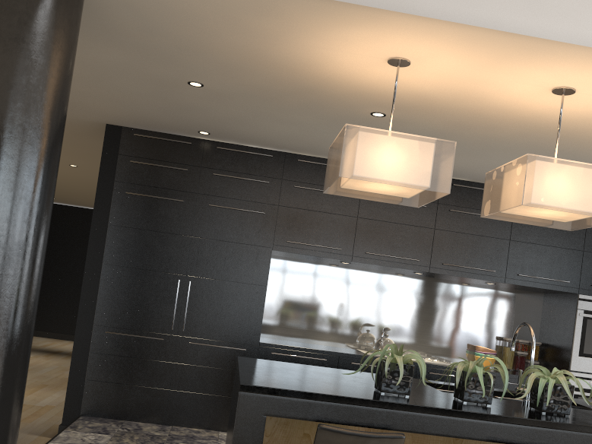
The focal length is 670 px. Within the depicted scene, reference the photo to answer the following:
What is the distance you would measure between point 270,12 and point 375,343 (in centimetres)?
416

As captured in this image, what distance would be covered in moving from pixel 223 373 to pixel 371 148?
3.21 meters

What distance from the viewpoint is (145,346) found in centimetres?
573

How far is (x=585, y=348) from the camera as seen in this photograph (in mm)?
6102

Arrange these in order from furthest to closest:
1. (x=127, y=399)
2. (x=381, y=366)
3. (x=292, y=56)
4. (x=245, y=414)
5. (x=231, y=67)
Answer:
(x=127, y=399) > (x=231, y=67) > (x=292, y=56) > (x=381, y=366) > (x=245, y=414)

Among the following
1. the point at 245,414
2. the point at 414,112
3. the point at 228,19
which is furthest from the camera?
the point at 414,112

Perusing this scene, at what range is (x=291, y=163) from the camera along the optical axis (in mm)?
6013

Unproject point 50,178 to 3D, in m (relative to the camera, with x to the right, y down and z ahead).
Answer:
(-1.08, -0.19, 2.99)

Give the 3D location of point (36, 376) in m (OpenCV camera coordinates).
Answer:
(-3.38, 2.01, 8.65)

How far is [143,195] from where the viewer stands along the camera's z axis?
584 centimetres

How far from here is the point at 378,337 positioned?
662 centimetres

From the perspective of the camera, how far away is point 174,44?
3.76 m

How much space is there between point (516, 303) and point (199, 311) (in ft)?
10.7

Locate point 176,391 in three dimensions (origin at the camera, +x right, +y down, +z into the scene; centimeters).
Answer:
(-103, 146, 571)

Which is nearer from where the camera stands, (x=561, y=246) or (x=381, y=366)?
(x=381, y=366)

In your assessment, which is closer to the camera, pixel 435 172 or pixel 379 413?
pixel 379 413

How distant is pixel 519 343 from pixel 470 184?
1734 millimetres

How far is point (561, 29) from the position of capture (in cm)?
304

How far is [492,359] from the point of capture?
256 inches

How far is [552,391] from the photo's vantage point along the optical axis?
3.10 m

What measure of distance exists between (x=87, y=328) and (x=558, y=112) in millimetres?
4057

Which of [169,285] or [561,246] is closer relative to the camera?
[169,285]

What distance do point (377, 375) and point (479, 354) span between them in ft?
12.2
